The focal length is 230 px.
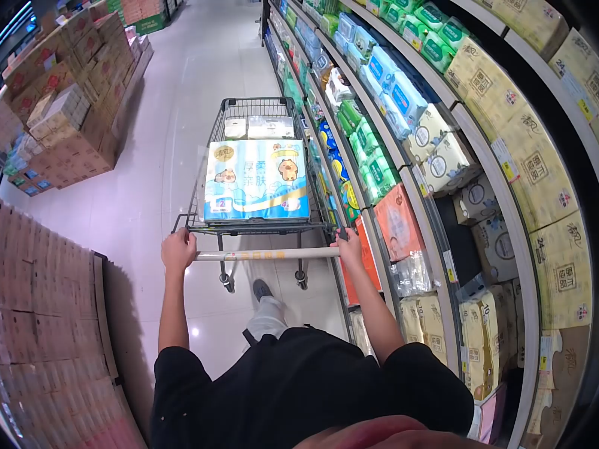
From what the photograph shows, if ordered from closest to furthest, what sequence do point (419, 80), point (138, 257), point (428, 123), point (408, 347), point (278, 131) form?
point (408, 347) < point (428, 123) < point (419, 80) < point (278, 131) < point (138, 257)

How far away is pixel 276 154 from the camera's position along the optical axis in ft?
2.639

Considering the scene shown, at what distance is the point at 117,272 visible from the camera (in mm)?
1254

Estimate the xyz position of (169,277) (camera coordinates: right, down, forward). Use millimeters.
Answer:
(-319, 132, 493)

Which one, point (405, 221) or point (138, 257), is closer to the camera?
point (405, 221)

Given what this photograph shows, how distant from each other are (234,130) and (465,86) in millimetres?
950

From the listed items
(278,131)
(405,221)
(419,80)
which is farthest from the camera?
(278,131)

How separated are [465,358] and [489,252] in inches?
13.01

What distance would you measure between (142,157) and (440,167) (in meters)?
2.004

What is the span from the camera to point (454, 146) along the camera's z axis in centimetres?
46.3

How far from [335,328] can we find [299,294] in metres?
0.328

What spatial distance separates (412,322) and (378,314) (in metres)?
0.372

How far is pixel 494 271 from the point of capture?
1.691ft

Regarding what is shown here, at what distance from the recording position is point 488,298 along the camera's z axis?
0.462 metres

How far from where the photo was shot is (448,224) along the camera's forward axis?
0.628 meters

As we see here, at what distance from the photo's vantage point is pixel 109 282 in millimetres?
1181

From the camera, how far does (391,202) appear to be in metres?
0.837

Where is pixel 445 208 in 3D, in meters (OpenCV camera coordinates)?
(0.482, -0.051, 0.651)

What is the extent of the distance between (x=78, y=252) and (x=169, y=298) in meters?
1.188

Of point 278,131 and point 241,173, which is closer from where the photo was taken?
point 241,173

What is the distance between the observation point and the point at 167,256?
50.9 cm

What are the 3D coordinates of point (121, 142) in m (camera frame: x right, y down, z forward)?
(-1.547, -0.716, 1.477)

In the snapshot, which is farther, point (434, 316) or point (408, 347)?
point (434, 316)
